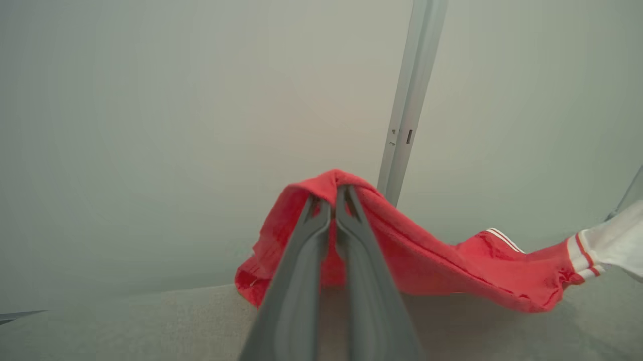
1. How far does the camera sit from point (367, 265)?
It's about 66 mm away.
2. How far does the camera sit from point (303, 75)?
It's about 448 mm away.
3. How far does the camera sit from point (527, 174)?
It's about 699 mm away.
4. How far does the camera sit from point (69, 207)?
It's about 433 mm away.
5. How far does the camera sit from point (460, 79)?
It's about 532 mm away.
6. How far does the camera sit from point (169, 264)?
It's about 529 mm away.
